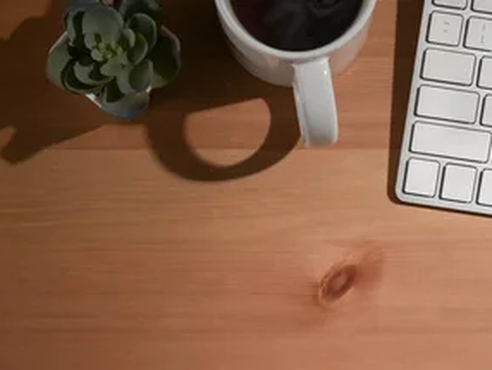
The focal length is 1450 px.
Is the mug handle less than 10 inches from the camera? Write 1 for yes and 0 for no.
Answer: 0
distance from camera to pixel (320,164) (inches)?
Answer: 28.8
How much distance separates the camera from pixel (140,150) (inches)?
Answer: 28.9
